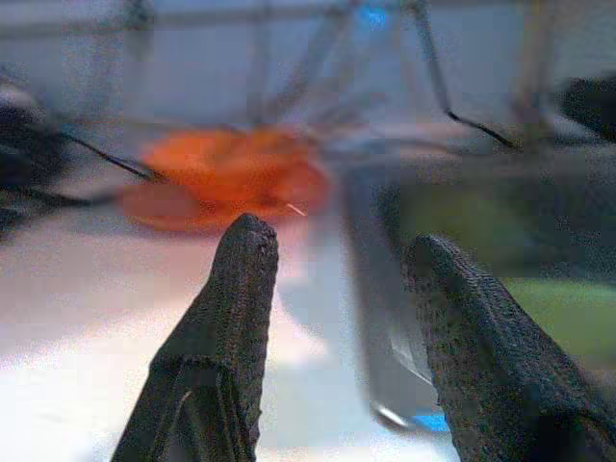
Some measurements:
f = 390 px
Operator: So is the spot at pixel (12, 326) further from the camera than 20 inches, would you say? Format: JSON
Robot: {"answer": false}
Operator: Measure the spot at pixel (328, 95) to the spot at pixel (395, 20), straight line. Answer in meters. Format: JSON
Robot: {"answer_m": 0.123}
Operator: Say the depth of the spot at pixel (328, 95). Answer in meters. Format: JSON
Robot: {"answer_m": 0.526}
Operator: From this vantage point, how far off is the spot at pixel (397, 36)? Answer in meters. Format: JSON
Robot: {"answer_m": 0.488}
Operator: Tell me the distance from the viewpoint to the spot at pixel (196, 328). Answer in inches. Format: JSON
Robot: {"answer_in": 2.6}
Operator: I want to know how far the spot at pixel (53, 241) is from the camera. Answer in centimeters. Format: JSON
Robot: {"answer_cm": 35.3}
